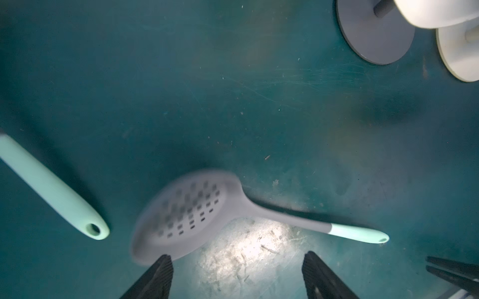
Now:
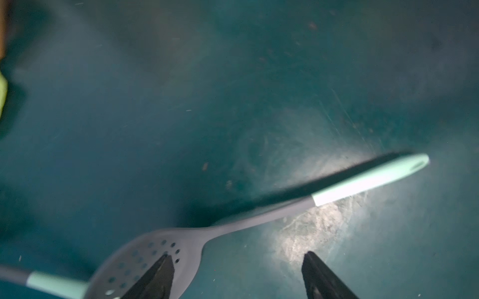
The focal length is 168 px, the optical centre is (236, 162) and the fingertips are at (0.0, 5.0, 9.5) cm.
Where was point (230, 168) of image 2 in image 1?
[283, 172]
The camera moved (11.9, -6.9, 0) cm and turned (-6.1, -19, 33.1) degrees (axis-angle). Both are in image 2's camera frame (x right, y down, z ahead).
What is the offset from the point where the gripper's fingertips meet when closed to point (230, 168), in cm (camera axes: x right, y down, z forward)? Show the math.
In image 1: (283, 172)
Lens distortion: small
With the camera's turn undone = (283, 172) rotated by (6.1, 19, -33.1) degrees = (341, 105)
Disparity in x = 341 − 230 = 111 px
Pixels from centre = 341 − 236 = 105 px
Depth = (focal length × move right − pixels from centre × move ahead) / disparity = (168 × 11.9 − 105 × 0) / 111 = (1999.2 − 0) / 111 = 1999.2 / 111 = 18.0 cm
Right of the camera = (x − centre x) × depth / focal length = (230 − 236) × 18.0 / 168 = -0.6 cm
Down from the camera = (y − centre y) × depth / focal length = (168 − 162) × 18.0 / 168 = 0.6 cm
From the fingertips = (right, down, depth) − fingertips = (-0.6, 0.6, 18.0) − (0.0, 5.0, 9.5) = (-0.6, -4.4, 8.5) cm
Would closing now pinch that exact spot? no
